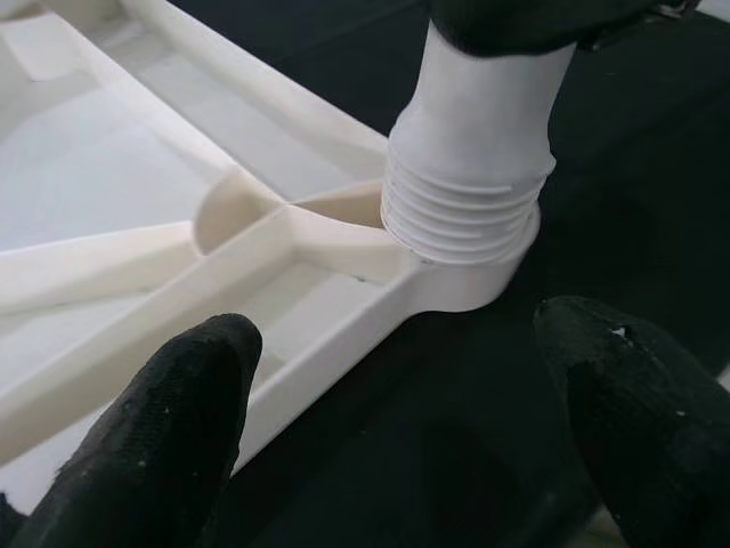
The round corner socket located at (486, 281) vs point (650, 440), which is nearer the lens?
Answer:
point (650, 440)
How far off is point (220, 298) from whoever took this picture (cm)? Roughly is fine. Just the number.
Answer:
21
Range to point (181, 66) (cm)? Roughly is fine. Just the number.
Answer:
35
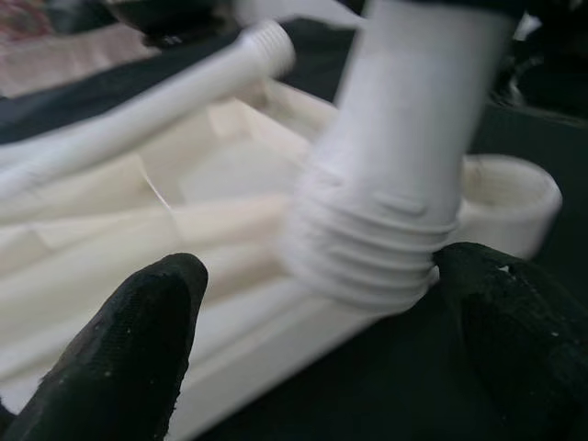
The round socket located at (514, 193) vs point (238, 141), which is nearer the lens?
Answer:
round socket located at (514, 193)
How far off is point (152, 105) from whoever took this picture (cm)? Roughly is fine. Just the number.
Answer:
34
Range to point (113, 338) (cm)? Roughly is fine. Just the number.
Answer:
6
